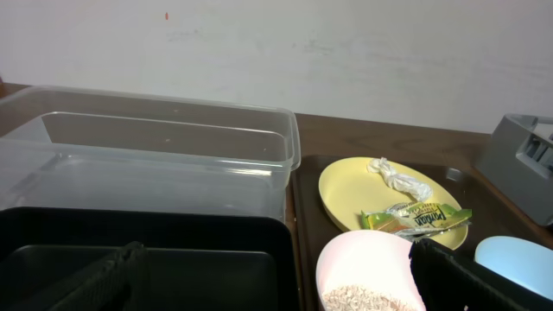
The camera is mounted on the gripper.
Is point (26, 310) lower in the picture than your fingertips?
yes
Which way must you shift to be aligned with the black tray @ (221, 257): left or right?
left
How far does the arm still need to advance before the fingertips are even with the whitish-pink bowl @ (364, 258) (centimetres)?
about 13.0 cm
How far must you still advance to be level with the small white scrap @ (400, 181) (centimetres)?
about 27.4 cm
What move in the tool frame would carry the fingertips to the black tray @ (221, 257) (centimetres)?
5.7 cm left, 14.4 cm down, 13.7 cm forward
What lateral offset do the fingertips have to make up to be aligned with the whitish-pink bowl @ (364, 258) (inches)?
3.3 in right
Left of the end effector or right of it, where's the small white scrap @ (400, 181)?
right
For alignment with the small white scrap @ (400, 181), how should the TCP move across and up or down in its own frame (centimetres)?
17.5 cm right, 13.8 cm down
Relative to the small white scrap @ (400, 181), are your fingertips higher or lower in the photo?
lower
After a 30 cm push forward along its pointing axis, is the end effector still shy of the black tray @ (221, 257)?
no
